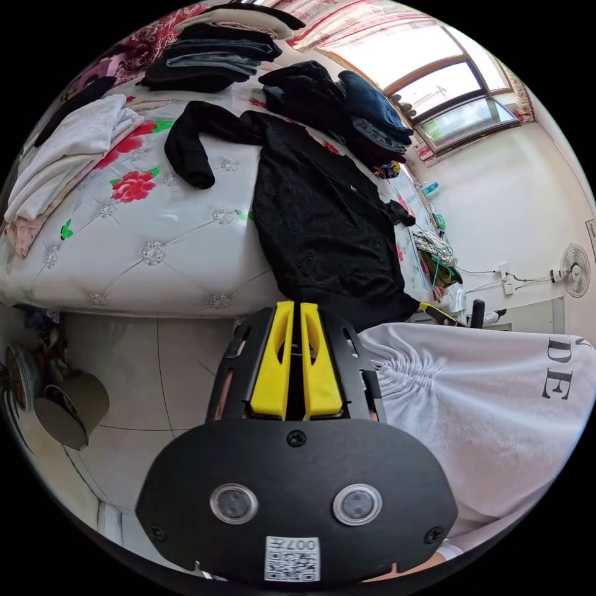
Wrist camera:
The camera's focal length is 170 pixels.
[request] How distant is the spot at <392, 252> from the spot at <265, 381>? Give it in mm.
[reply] 606 mm
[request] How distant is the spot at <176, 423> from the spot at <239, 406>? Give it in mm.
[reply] 1173 mm
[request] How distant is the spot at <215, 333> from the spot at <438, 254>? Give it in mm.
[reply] 1311 mm
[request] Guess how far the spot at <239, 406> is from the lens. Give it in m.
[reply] 0.059 m
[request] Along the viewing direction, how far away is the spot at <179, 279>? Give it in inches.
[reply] 8.1 in
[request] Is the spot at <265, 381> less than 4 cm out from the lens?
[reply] no
